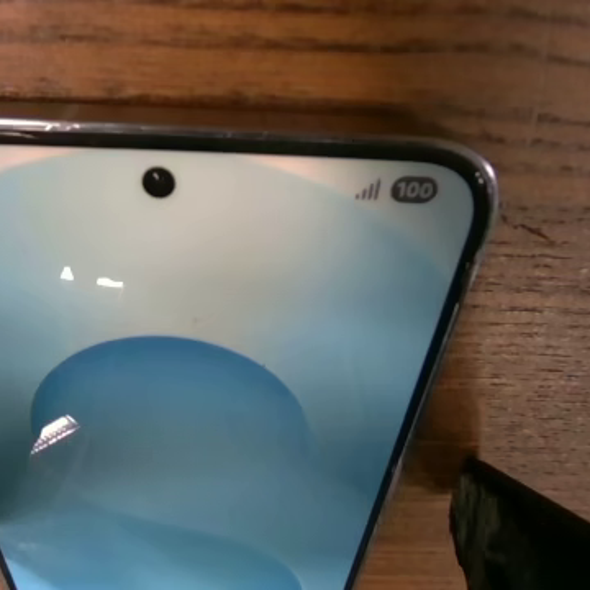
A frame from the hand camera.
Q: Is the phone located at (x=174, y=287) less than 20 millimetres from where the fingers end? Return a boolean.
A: false
